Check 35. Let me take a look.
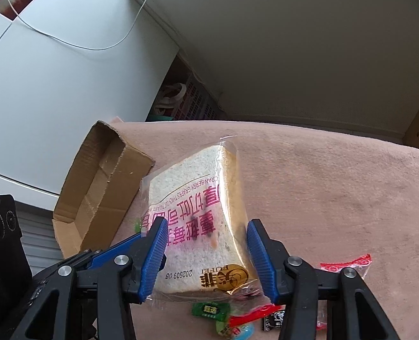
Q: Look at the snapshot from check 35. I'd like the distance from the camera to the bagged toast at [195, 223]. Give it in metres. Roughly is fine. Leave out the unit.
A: 0.11
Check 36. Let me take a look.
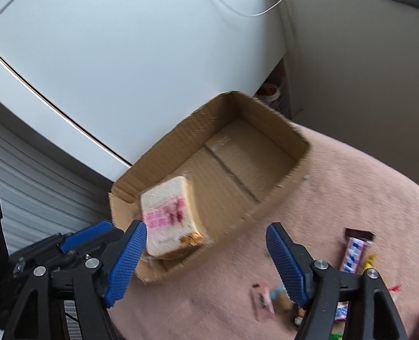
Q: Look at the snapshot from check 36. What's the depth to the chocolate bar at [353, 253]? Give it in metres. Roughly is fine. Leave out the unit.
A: 0.16
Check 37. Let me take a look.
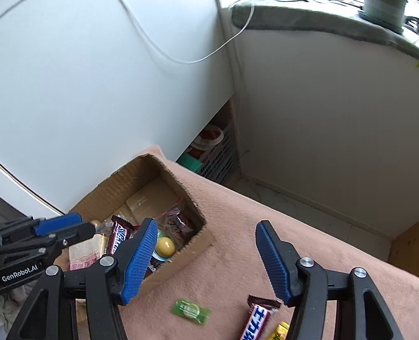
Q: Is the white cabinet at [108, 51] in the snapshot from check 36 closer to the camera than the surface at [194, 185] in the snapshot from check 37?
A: yes
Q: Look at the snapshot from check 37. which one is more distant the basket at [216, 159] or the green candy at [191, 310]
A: basket
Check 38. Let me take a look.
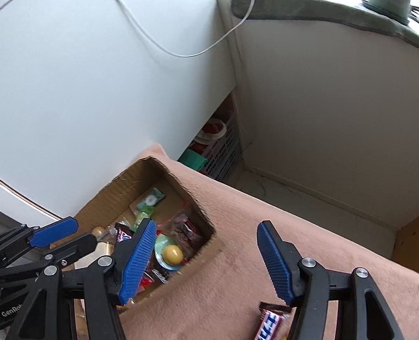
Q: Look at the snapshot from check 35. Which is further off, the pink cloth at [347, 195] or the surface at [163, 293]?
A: pink cloth at [347, 195]
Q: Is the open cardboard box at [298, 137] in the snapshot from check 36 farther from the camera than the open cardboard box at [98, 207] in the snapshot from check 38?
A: no
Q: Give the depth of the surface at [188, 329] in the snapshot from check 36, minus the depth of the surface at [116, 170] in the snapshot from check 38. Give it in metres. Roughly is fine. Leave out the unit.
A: -0.16
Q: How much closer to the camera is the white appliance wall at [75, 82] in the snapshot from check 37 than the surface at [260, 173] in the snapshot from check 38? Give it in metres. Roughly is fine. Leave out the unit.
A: 0.85
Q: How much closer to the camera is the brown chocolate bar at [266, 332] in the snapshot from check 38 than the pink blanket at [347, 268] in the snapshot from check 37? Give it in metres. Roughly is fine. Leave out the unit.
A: 0.04
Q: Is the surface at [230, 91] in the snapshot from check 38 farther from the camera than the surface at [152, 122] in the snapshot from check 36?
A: yes
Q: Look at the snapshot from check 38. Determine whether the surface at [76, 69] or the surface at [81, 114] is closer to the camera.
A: surface at [76, 69]
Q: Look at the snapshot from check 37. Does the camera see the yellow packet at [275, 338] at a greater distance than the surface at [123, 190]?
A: no
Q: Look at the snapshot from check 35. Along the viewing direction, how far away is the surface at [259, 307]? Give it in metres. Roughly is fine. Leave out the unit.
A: 0.17
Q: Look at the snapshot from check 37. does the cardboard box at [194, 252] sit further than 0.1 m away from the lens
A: yes
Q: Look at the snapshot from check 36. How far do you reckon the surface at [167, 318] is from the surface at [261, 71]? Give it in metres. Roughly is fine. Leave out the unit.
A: 0.68
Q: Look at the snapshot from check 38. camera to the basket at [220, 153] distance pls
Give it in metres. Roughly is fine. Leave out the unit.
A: 0.81
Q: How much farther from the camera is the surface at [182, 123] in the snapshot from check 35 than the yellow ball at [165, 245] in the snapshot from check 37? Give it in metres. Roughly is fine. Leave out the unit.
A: 0.08
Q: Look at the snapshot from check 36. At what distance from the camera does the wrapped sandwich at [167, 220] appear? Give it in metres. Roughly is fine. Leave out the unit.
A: 0.25
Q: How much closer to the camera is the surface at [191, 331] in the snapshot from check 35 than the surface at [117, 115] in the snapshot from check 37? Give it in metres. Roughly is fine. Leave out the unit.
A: 0.14
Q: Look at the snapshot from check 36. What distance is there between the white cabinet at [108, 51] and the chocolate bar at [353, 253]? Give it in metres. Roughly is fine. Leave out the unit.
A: 0.42
